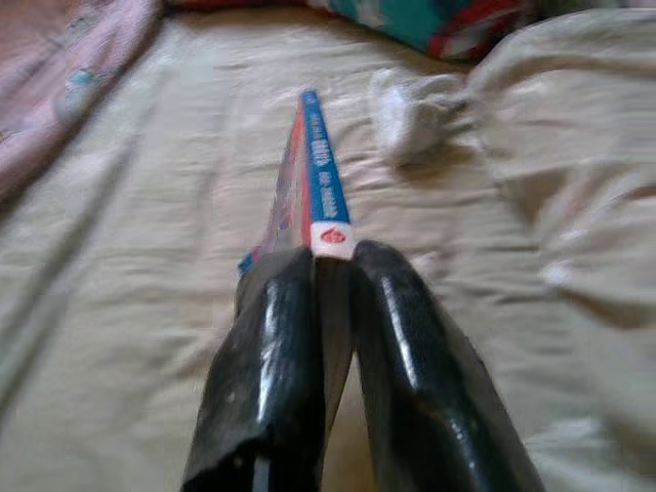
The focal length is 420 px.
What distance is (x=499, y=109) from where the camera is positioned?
17.77 inches

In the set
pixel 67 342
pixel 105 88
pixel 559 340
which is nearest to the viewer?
pixel 559 340

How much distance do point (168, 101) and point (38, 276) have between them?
0.357m

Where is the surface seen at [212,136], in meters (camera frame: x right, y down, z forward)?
(-0.164, -0.158, 0.601)

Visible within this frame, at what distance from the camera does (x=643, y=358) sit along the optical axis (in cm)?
24.2

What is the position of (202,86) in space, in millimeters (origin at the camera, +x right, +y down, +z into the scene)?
(-208, -270, 697)

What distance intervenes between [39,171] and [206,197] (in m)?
0.287

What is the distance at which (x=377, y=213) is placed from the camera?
1.515 feet

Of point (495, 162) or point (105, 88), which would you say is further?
point (105, 88)

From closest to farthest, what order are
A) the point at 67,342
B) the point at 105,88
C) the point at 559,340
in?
the point at 559,340, the point at 67,342, the point at 105,88

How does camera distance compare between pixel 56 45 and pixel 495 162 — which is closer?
pixel 495 162

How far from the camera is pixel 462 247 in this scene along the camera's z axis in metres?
0.415

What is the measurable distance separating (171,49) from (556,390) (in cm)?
85.5

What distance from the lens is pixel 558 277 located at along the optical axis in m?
0.321

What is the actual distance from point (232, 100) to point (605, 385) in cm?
60.7

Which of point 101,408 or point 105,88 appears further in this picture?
point 105,88

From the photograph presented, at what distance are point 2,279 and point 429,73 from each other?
0.617 meters

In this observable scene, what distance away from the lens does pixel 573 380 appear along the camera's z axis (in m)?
0.299

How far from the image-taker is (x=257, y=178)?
1.739 feet

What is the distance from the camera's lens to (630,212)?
28.6cm

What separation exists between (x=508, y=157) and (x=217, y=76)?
517mm

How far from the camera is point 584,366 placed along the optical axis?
0.275 meters

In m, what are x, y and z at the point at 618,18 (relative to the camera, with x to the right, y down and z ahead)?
(0.297, -0.227, 0.407)
